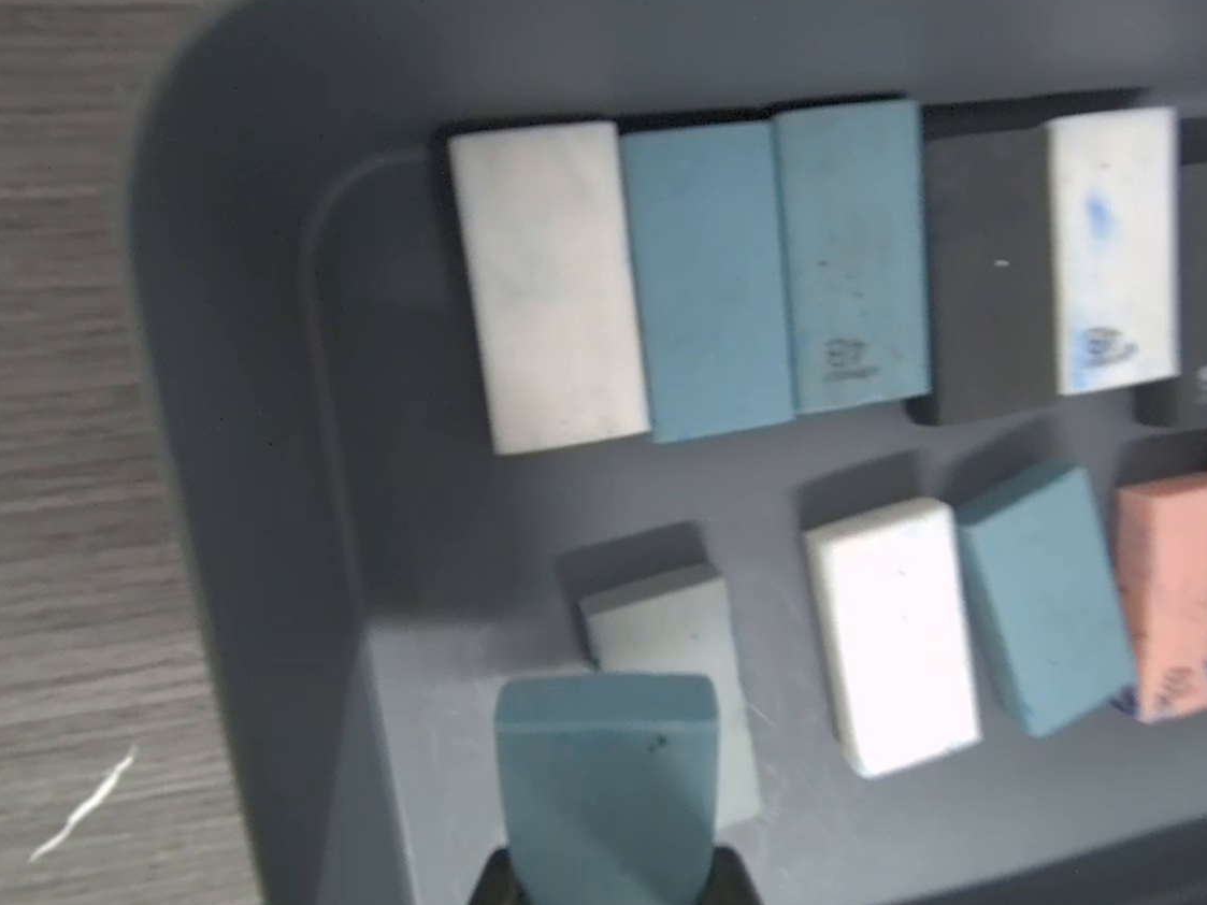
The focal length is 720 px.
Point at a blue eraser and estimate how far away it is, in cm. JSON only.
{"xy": [700, 174], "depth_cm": 10.8}
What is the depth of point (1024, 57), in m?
0.108
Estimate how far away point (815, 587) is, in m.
0.134
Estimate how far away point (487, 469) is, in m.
0.122
